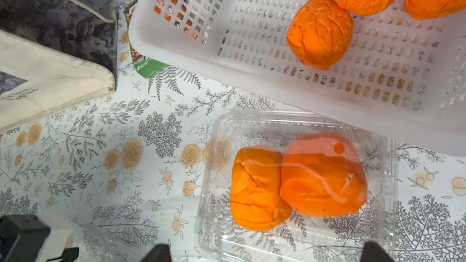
Question: Relative to the green packet located at (145, 66), is a rightward gripper move in the camera view a move toward or away from it?
Answer: away from

Question: Where, right or left, would the container located at (308, 253) be in a top-bottom flipped copy of the picture?
Answer: right

Question: Nudging the basket located at (441, 84) so it sits nearer the image's vertical centre line means moving it which way, right or left?
Answer: left

